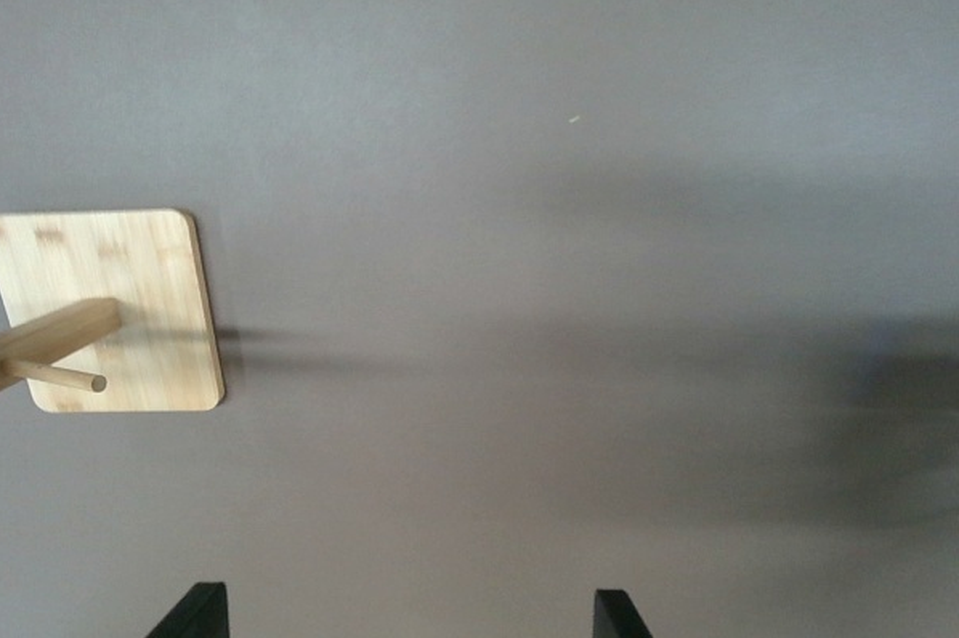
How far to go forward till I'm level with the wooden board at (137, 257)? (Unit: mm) 313 mm
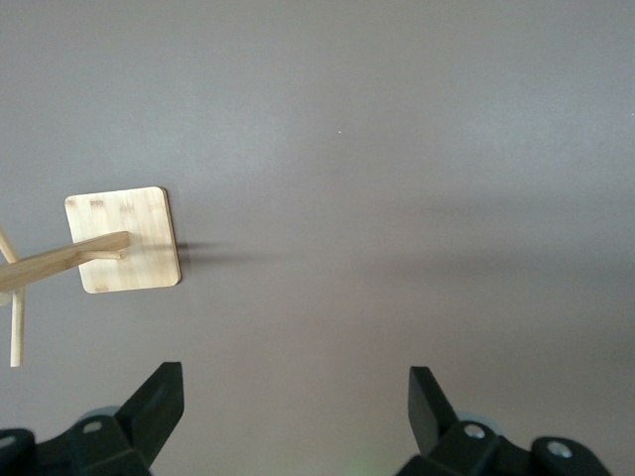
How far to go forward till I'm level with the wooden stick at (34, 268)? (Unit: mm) 242 mm
